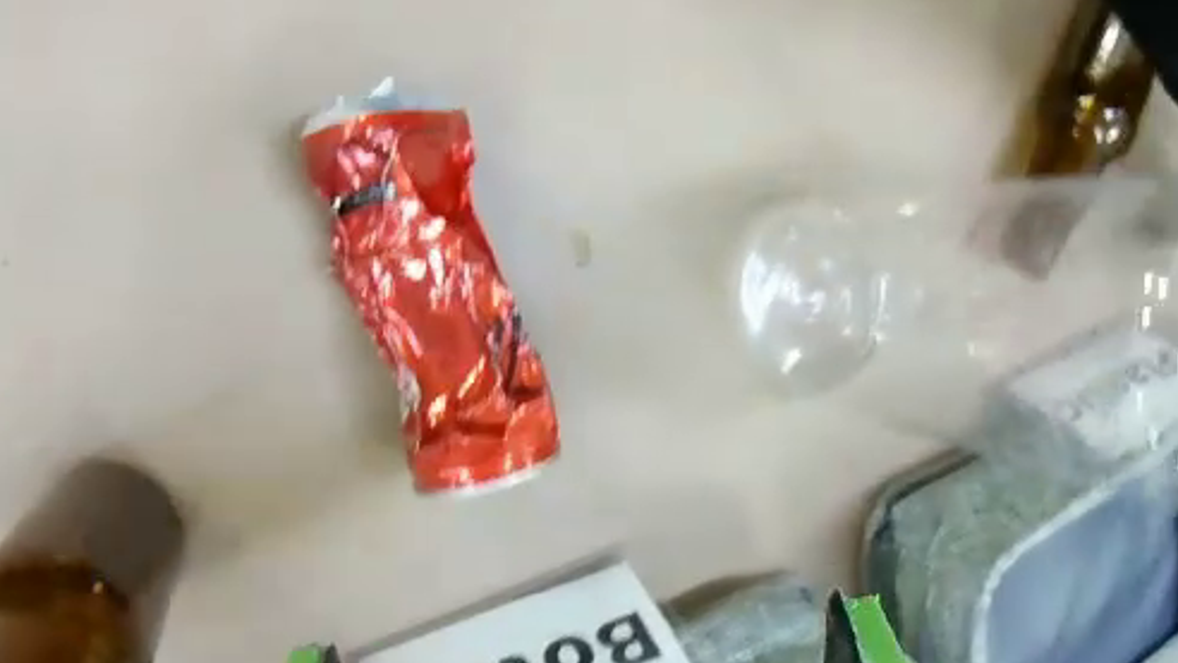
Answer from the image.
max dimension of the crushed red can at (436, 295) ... 4.7 in
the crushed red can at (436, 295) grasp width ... 1.8 in
